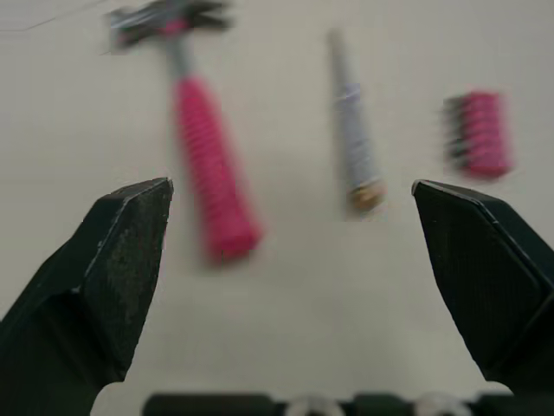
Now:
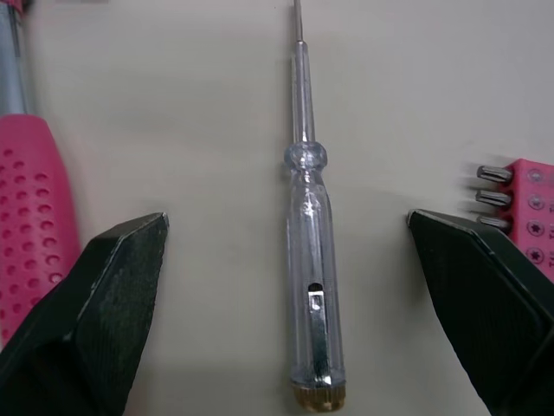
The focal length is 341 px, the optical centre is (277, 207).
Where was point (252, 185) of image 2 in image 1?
[318, 153]
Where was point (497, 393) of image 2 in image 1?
on the gripper
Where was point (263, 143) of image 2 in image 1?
[322, 133]
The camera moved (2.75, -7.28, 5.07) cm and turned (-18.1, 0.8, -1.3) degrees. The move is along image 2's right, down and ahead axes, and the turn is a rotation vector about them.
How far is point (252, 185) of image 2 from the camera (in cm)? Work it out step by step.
In image 1: (318, 153)
Lens distortion: small
Without the rotation = (318, 153) rotated by (18.1, -0.8, 1.3) degrees = (320, 34)
Parallax in y = 34 - 185 = -151 px
Pixels from centre = 34 - 207 = -173 px
Depth = (focal length * move down - pixels from centre * move ahead) / parallax = (341 * (-7.28) - (-173) * 5.07) / (-151) = (-2482.48 - (-877.11)) / (-151) = -1605.37 / (-151) = 10.6 cm
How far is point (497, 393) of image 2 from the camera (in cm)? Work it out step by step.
In image 1: it moves with the camera, so can't triangulate
Depth ≈ 6.5 cm
